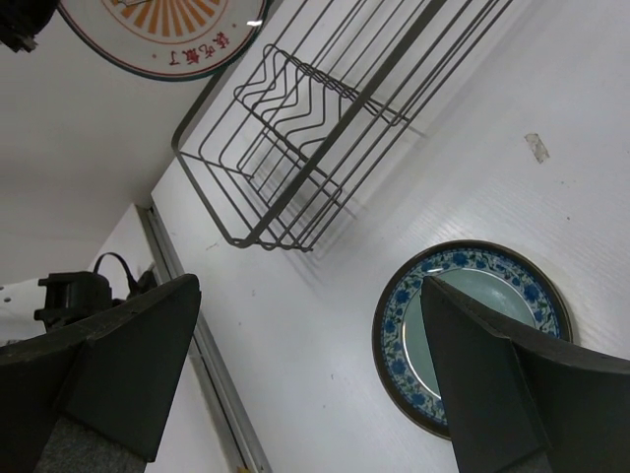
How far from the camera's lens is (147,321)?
10.6cm

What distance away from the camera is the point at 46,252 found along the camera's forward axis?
731mm

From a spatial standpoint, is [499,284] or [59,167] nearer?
[499,284]

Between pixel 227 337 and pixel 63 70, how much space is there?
0.485 metres

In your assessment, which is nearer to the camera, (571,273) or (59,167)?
(571,273)

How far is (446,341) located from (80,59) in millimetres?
697

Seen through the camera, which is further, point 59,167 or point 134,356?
point 59,167

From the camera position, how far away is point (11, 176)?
62.9 centimetres

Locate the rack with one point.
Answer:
(325, 128)

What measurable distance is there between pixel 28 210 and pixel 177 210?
27.0cm

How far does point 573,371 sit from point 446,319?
0.193 feet

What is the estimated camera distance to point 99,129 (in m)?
0.659

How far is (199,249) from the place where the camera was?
0.576 meters

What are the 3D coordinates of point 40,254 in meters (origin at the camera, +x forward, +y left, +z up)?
(0.728, 0.539, -0.040)

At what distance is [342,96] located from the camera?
0.485 m

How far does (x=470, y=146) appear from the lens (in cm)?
35.7

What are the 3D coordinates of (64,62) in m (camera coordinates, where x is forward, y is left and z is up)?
(0.582, 0.395, 0.261)

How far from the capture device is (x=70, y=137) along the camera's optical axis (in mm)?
641

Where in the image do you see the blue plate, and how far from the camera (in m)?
[416, 340], 0.324 m
